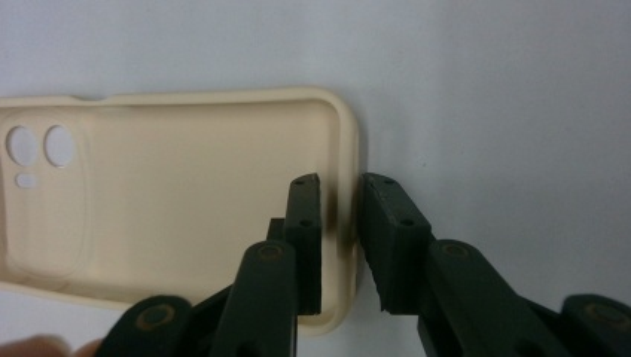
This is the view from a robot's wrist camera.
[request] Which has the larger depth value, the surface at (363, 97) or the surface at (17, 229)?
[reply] Comparing the surface at (17, 229) and the surface at (363, 97), the more distant object is the surface at (17, 229).
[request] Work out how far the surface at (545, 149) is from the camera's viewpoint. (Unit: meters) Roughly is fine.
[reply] By my estimate, the surface at (545, 149) is 0.10 m from the camera.
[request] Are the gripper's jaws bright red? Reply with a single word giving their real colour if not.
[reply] Black
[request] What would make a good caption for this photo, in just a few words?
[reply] Gripper at a phone case's edge
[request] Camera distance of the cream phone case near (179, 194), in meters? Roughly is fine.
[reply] The distance between the lens and the cream phone case near (179, 194) is 0.13 m.
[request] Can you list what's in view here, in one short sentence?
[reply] A cream phone case, a pair of dark gripper jaws and a bit of a fingertip are in view over a pale surface.
